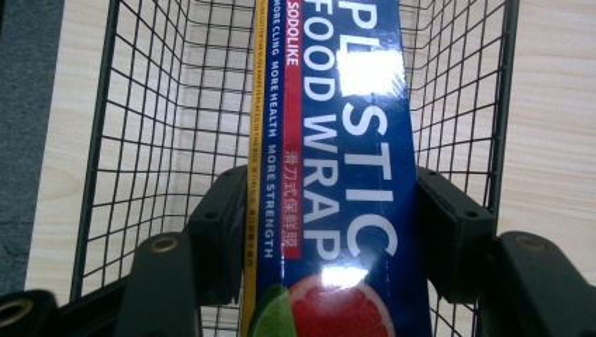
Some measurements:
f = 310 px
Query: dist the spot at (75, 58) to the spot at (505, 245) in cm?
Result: About 22.7cm
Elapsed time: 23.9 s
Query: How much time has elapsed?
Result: The elapsed time is 23.9 s.
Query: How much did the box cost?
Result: Can't tell from the photo.
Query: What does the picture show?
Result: A black gripper holds a blue box of plastic food wrap over a black wire basket on a light wood-grain surface.
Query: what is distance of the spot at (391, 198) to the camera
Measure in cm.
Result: About 7.8cm
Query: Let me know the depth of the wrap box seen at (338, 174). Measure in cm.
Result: About 7.8cm
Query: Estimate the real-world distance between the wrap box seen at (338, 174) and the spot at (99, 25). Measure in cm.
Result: About 18.8cm
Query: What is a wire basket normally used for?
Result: It is normally used for holding and storing items.
